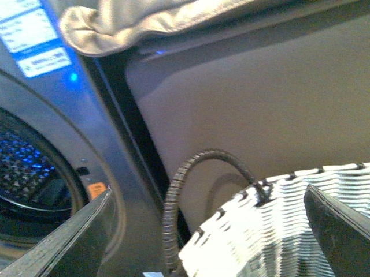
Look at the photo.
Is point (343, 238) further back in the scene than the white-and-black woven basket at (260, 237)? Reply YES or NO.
NO
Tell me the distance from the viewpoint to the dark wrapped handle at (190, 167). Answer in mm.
About 224 millimeters
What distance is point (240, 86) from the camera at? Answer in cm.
About 27.2 centimeters
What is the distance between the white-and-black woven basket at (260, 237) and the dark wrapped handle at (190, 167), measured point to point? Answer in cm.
About 16.8 centimeters
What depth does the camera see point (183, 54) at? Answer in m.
About 0.264 meters
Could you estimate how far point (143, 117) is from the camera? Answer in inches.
About 12.5 inches
